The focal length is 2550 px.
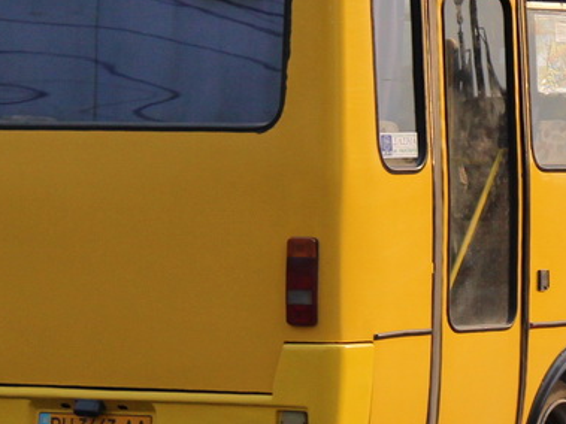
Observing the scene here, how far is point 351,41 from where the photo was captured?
926 cm

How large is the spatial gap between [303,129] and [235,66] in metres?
0.38

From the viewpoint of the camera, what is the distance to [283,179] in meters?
9.22

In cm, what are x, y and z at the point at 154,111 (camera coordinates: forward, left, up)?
(949, 47, 37)

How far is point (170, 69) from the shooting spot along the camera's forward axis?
949 cm

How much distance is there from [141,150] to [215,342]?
0.78 meters

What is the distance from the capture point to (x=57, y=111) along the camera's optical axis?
9.65 meters

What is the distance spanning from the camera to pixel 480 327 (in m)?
9.79

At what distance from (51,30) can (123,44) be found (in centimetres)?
31

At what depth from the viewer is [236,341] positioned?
9.28 meters

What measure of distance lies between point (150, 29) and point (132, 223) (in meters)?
0.73

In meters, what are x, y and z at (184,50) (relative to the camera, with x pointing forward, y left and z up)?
(9.48, 0.36, 0.60)

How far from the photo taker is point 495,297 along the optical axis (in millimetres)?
9873

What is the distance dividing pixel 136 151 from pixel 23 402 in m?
1.04

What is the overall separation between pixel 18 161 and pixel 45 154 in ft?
0.40

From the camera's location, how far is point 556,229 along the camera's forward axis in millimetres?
10121

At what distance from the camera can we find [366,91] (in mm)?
9283

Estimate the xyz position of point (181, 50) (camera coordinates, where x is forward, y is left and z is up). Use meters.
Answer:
(9.49, 0.37, 0.60)
